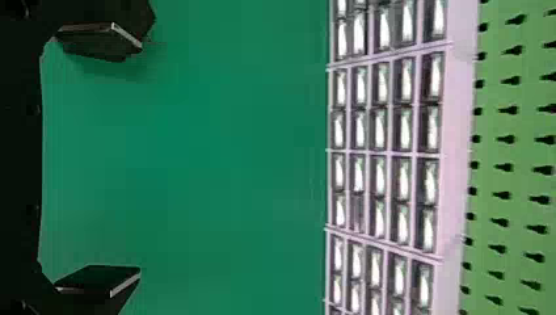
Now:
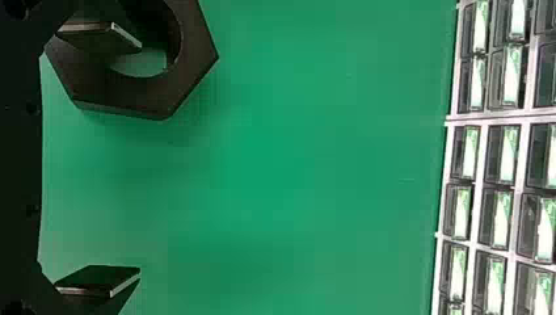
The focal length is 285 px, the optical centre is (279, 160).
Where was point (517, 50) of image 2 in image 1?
[362, 15]
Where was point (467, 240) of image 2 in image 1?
[344, 149]
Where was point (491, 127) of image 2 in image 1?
[352, 69]
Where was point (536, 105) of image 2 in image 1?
[374, 51]
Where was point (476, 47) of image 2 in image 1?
[340, 13]
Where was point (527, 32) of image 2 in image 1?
[366, 2]
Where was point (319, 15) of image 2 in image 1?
out of view
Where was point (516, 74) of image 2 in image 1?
[362, 30]
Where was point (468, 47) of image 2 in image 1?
[336, 12]
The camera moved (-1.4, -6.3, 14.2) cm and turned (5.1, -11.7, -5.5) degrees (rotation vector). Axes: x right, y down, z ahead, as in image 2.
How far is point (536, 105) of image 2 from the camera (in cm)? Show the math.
In image 1: (374, 51)
Lens distortion: small
Corrected for the turn = (374, 51) rotated by (-5.1, 11.7, 5.5) degrees = (450, 83)
Shift in x = 450 - 536 = -86 px
Pixels from centre = 450 - 279 = 171 px
Depth = (focal length * move right - pixels from centre * move ahead) / shift = (285 * (-1.4) - 171 * 14.2) / (-86) = (-399 - 2428.2) / (-86) = -2827.2 / (-86) = 32.9 cm
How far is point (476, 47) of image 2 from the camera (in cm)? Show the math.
In image 1: (340, 13)
Lens distortion: small
Corrected for the turn = (340, 13) rotated by (-5.1, 11.7, 5.5) degrees = (414, 44)
Shift in x = 414 - 476 = -62 px
Pixels from centre = 414 - 279 = 135 px
Depth = (focal length * move right - pixels from centre * move ahead) / shift = (285 * (-1.4) - 135 * 14.2) / (-62) = (-399 - 1917) / (-62) = -2316 / (-62) = 37.4 cm
